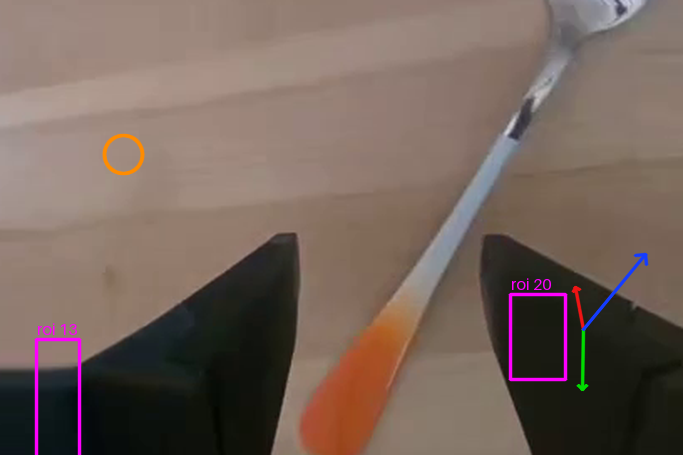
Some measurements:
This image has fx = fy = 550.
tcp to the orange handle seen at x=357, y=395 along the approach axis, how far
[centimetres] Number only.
3.1
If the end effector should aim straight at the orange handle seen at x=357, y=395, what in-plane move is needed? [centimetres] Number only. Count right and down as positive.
(-0.7, 6.3)
